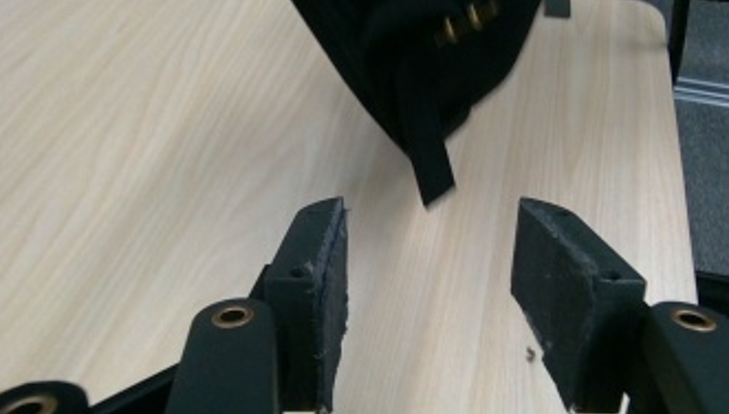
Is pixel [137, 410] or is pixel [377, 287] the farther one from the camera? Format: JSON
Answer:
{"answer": "pixel [377, 287]"}
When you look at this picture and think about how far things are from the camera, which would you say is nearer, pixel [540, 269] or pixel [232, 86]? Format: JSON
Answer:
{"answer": "pixel [540, 269]"}
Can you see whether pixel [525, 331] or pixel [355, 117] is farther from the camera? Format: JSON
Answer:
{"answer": "pixel [355, 117]"}
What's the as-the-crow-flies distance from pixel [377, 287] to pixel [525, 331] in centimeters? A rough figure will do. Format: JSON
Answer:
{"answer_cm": 8}
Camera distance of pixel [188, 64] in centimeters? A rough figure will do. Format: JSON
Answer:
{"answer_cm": 36}
